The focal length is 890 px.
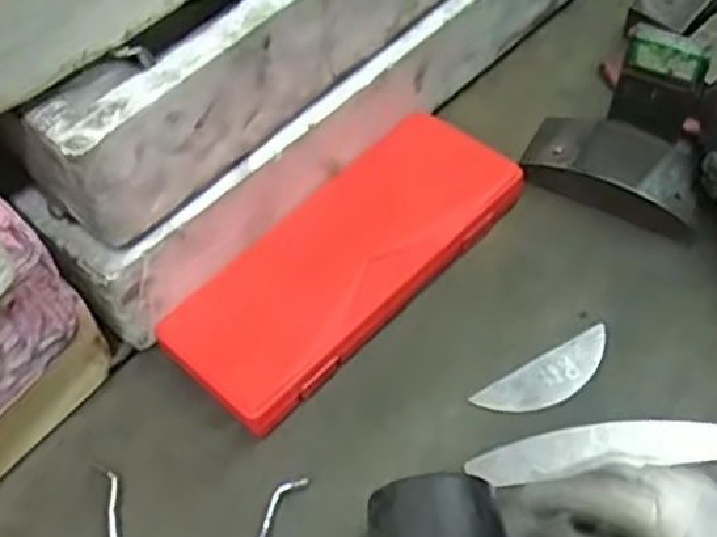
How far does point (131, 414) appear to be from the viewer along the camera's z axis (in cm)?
54.1

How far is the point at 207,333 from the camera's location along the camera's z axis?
0.552 m

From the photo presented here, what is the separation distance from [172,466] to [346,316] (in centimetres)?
14.0

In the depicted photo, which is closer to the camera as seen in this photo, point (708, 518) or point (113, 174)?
point (708, 518)

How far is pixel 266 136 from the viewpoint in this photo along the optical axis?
0.538 m

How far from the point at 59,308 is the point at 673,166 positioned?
0.403 meters

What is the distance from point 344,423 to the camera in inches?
21.01

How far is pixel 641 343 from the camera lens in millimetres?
560

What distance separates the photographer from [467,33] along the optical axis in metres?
0.637

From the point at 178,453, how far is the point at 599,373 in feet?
0.845

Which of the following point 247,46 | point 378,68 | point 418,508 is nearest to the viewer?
point 418,508

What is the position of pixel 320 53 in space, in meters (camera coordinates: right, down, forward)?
(-0.023, -0.129, 0.529)

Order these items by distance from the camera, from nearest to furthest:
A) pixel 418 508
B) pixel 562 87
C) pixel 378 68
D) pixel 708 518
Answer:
1. pixel 708 518
2. pixel 418 508
3. pixel 378 68
4. pixel 562 87

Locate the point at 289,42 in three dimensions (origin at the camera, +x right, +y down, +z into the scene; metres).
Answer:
(-0.039, -0.128, 0.500)

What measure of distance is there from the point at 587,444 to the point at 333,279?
185mm

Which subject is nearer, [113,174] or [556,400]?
[113,174]

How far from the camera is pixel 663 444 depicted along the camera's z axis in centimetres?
51.6

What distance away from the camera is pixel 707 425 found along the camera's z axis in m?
0.518

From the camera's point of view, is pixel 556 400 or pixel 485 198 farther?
pixel 485 198

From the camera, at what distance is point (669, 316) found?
0.570 m

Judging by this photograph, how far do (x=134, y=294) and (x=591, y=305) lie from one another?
28.9 cm

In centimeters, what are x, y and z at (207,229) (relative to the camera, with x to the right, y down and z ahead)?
(-9.1, -2.3, 53.3)

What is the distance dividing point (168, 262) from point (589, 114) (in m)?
0.364
